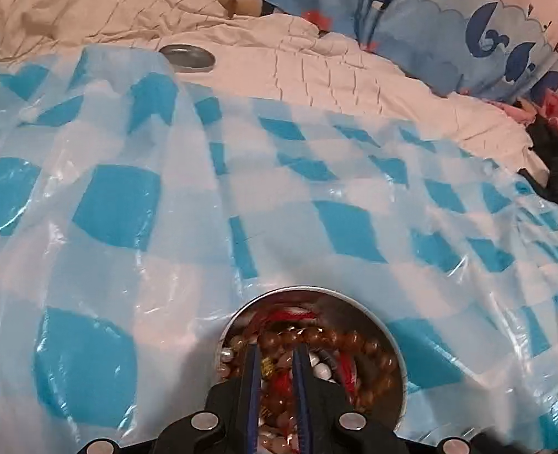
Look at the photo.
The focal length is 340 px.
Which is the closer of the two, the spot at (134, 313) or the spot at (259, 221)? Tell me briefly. Pretty sure it's the spot at (134, 313).
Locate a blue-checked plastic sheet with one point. (108, 208)
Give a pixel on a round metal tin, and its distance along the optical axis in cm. (393, 346), 16.5 cm
